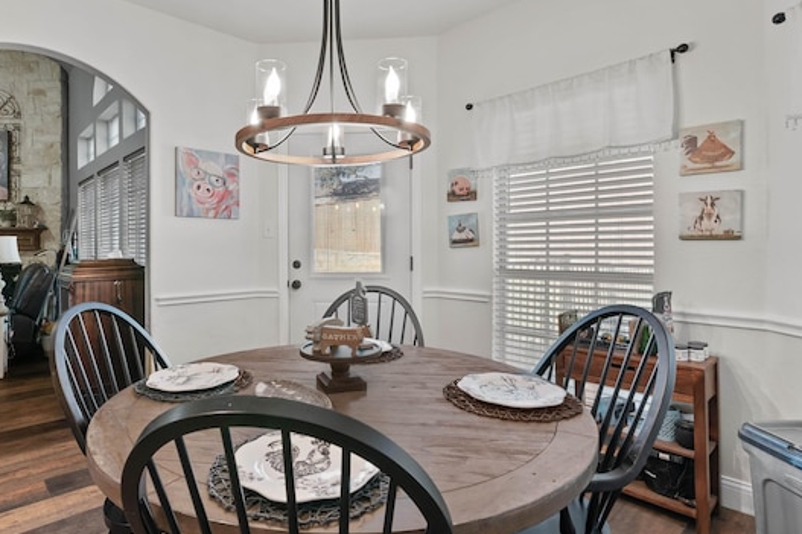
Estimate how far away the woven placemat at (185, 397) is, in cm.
133.3
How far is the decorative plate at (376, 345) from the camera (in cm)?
178.6
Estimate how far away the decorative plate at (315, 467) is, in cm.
84.8
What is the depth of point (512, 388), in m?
1.338
